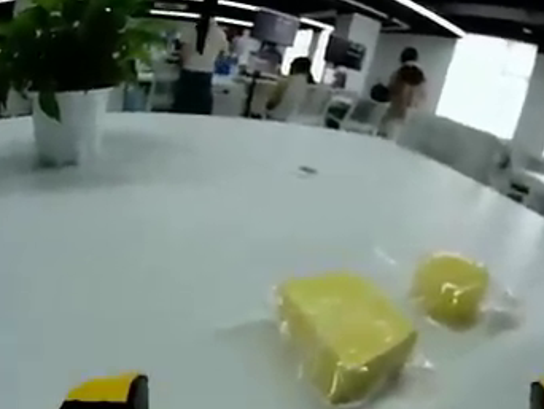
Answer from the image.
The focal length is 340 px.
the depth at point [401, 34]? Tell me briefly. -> Close to 18.2 feet.
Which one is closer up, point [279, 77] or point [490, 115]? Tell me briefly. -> Point [279, 77], it seems.
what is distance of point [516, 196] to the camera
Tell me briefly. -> Depth: 6.6 feet.
